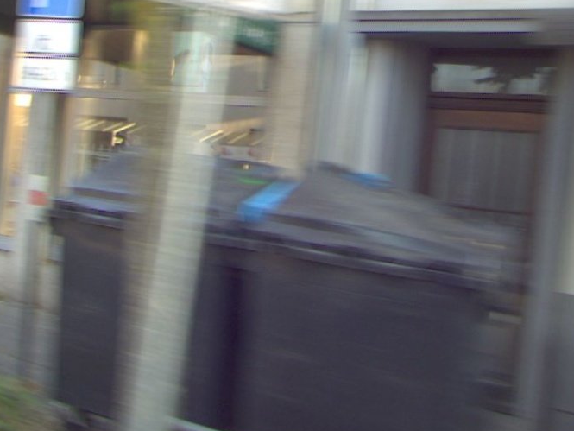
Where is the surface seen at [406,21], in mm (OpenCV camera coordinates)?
(886, -1384, 6290)

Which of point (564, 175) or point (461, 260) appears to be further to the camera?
point (564, 175)

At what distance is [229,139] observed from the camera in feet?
52.7

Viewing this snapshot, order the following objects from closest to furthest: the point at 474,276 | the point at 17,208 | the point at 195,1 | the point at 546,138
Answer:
the point at 195,1
the point at 474,276
the point at 546,138
the point at 17,208

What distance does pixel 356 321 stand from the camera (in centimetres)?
384

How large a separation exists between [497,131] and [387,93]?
88 centimetres

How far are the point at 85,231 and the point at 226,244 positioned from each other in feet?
2.95

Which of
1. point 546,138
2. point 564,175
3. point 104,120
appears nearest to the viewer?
point 564,175

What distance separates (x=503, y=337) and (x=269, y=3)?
2.16 metres

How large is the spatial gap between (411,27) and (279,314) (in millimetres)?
3033

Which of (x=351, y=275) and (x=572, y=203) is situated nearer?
(x=351, y=275)

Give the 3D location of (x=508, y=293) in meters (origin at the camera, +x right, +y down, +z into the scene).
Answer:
(1.01, 0.34, 3.85)

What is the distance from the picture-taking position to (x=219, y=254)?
421 cm

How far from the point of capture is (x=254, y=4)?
7.74ft

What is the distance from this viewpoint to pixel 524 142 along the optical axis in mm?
6404

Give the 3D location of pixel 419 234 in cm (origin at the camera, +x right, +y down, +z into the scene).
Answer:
(60, 8, 379)

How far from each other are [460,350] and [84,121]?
625 centimetres

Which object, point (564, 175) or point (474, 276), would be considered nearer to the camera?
point (474, 276)

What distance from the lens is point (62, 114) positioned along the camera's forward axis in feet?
28.5

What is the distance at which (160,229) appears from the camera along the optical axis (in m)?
2.81

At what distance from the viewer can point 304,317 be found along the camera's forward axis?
3.90m

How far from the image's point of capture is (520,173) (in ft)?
21.2

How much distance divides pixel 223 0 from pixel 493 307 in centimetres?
185
